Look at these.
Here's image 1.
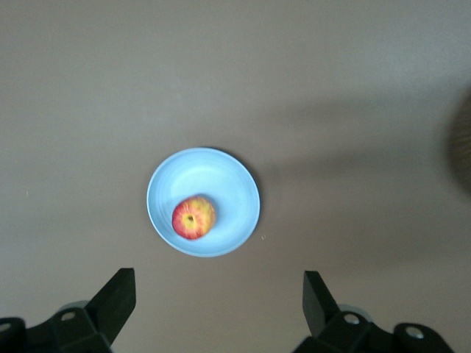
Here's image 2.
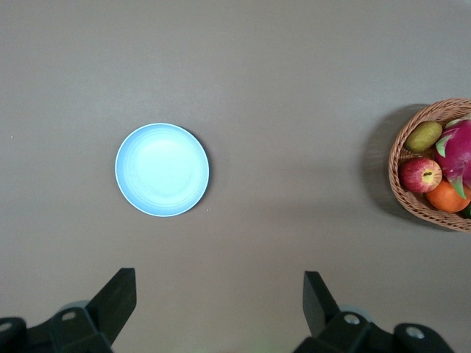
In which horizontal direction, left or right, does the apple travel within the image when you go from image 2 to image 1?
Left.
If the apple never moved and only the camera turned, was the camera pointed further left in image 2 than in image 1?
Yes.
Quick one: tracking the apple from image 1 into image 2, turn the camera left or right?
Right.
